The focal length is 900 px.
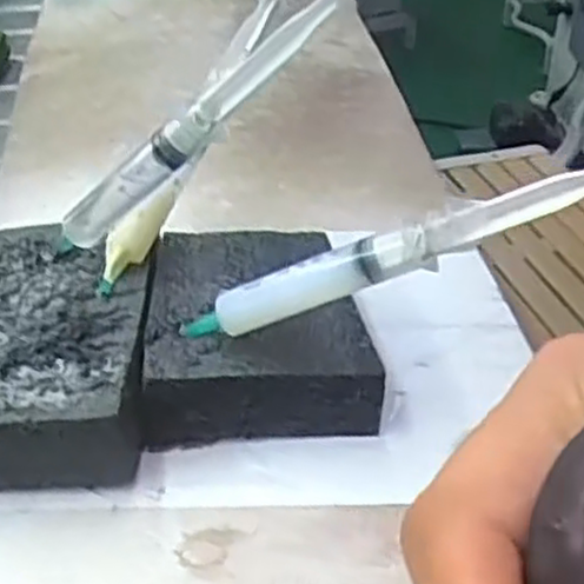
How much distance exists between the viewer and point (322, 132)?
1.771 feet

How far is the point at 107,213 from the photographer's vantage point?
1.183ft

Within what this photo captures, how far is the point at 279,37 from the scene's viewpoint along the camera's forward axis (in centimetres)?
31.4

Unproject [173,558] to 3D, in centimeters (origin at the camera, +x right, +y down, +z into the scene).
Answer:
(-3.9, 8.8, 30.0)

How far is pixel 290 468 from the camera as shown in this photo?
331 millimetres

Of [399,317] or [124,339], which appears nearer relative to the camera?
[124,339]

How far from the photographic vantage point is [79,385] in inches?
12.75

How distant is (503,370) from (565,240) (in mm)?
566

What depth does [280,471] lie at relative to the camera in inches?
12.98

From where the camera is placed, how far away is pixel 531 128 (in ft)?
6.836

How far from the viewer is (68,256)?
38.6 cm

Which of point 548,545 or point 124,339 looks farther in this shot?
point 124,339

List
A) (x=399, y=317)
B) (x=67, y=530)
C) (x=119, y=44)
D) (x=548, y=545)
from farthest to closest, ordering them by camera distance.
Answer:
(x=119, y=44)
(x=399, y=317)
(x=67, y=530)
(x=548, y=545)

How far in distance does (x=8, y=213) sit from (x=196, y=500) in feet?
0.743

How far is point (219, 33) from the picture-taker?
2.182ft

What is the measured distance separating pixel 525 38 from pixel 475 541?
8.186ft

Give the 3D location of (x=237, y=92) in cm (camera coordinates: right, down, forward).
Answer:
(-2.0, -7.3, 32.6)

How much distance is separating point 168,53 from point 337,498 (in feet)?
1.341

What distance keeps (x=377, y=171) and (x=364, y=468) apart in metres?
0.217

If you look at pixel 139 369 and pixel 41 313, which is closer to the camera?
pixel 139 369

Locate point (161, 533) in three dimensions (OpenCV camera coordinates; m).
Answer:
(-0.044, 0.082, 0.308)

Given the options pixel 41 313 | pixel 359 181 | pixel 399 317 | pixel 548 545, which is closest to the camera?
pixel 548 545
